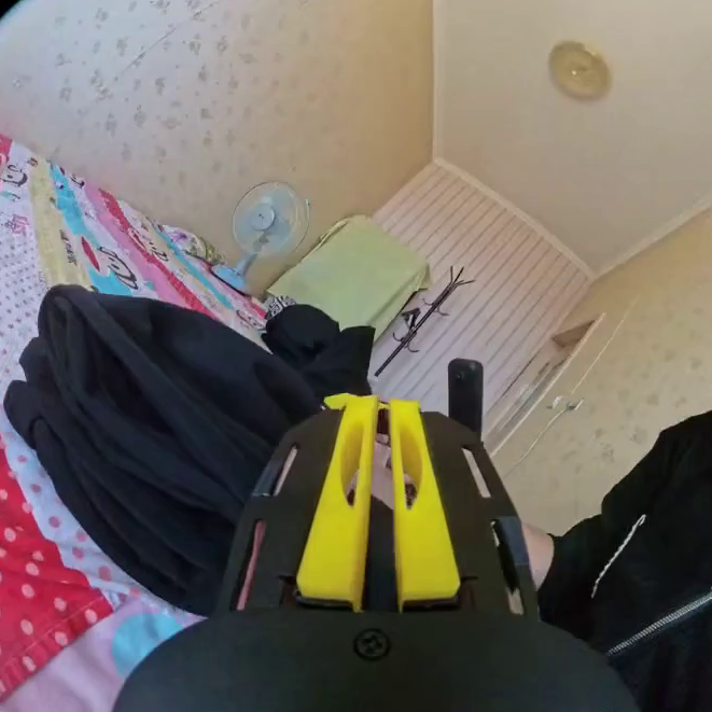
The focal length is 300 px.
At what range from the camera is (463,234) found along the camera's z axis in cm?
296.1

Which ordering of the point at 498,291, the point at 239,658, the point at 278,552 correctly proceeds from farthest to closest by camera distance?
the point at 498,291
the point at 278,552
the point at 239,658

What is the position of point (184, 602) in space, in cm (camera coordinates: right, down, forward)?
(-14.3, 18.4, 16.5)

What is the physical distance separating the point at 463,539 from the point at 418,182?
12.162 feet

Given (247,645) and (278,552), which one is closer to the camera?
(247,645)

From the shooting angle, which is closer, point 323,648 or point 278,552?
point 323,648

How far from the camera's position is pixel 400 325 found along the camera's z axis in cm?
292.8

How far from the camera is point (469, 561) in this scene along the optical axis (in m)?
0.057

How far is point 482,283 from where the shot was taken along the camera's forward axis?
2.876 m

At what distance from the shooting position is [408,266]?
2762 mm

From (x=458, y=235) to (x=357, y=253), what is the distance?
3.584ft

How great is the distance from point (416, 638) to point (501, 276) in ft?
10.781

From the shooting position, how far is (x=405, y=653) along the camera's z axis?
0.035m

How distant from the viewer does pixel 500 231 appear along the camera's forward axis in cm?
290.0

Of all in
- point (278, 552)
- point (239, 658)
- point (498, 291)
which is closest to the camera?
point (239, 658)

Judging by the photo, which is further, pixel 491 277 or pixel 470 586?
pixel 491 277

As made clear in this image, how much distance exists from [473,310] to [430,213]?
1154 millimetres

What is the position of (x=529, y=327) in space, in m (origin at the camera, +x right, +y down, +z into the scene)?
(1.719, -0.333, 2.735)

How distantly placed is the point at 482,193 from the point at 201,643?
3769 mm

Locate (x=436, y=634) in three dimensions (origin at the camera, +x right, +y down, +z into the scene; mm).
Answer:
(14, 49, 38)

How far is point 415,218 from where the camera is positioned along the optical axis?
10.071ft

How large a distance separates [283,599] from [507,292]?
3246 millimetres

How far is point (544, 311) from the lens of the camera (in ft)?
8.905
